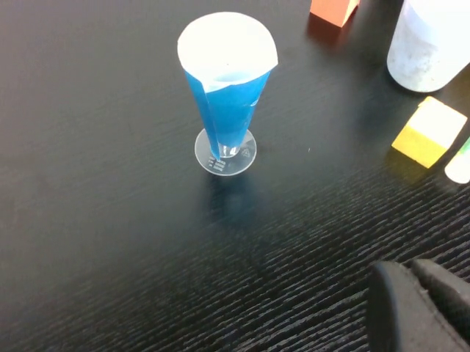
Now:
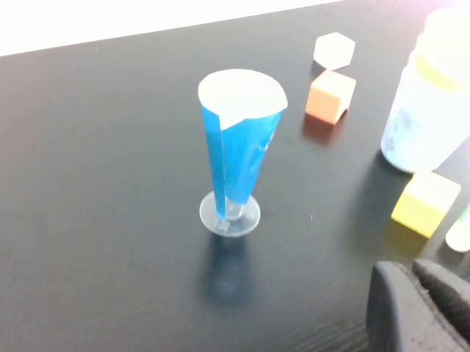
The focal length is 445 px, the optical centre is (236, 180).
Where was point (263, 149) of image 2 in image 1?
[252, 104]
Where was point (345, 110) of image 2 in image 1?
[355, 7]
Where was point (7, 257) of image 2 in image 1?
[11, 206]
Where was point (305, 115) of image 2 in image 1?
[310, 15]
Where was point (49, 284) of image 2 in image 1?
[54, 234]
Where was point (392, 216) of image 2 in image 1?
[393, 146]
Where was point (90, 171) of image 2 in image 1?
[80, 104]
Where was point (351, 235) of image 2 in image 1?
[349, 168]
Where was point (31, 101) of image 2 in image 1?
[8, 18]
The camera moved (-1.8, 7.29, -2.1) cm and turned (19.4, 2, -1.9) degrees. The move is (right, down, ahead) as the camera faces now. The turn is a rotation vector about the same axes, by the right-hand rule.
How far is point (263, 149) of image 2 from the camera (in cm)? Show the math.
Match in image 1: (252, 104)
Lens distortion: small
Corrected for the turn = (252, 104) rotated by (-19.4, -2, 1.9) degrees = (236, 256)
Shift in y = 256 - 149 = 107 px
Pixels from centre = 256 - 180 = 76 px
Depth = (focal length × move down - pixels from centre × move ahead) / shift = (445 × 7.29 - 76 × (-2.1)) / 107 = (3244.05 - (-159.6)) / 107 = 3403.65 / 107 = 31.8 cm
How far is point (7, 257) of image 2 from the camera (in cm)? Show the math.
Match in image 1: (11, 206)
Lens distortion: small
Corrected for the turn = (11, 206) rotated by (-19.4, -2, 1.9) degrees = (-32, 360)
Shift in y = 360 - 257 = 103 px
Pixels from centre = 360 - 180 = 180 px
Depth = (focal length × move down - pixels from centre × move ahead) / shift = (445 × 7.29 - 180 × (-2.1)) / 103 = (3244.05 - (-378)) / 103 = 3622.05 / 103 = 35.2 cm
